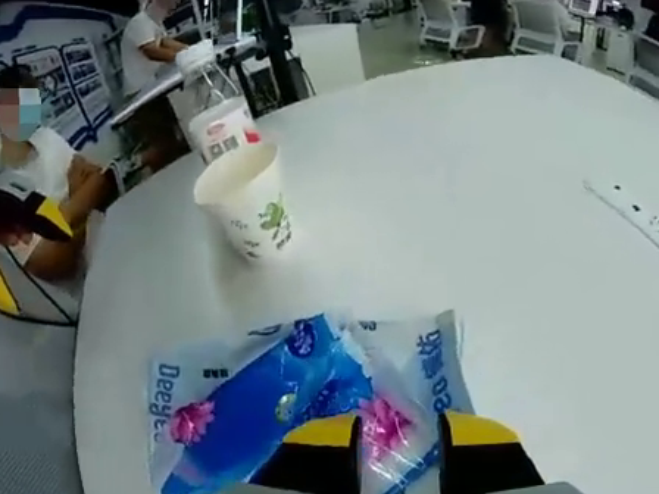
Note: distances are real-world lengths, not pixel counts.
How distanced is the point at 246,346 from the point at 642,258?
1.033 ft

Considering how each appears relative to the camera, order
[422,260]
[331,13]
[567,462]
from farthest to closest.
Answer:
[331,13] → [422,260] → [567,462]

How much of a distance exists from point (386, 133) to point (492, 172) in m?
0.147

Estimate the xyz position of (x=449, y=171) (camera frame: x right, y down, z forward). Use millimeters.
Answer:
(114, -76, 282)

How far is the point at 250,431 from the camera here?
0.133 meters

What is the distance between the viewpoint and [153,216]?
0.382 meters

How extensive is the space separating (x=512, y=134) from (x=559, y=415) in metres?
0.319

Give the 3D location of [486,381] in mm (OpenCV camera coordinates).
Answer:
(85, 75, 146)

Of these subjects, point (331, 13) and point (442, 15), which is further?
point (331, 13)

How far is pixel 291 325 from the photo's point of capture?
0.197 meters

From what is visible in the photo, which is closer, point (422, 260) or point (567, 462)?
point (567, 462)

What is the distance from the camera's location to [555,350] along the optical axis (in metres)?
0.142

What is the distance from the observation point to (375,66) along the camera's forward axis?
3.112 metres

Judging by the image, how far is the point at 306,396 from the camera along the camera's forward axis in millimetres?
137

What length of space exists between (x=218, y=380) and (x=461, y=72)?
63.2cm

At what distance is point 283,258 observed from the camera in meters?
0.251

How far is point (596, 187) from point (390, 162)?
21.9cm

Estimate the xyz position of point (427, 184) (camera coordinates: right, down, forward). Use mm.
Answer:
(88, -59, 275)

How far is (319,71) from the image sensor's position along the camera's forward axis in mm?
1725

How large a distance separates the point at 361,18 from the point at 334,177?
18.190 ft

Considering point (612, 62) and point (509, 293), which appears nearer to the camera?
point (509, 293)

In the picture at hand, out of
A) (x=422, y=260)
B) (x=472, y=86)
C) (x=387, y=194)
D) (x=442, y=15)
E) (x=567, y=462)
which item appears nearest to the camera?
(x=567, y=462)

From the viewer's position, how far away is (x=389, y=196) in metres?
0.276
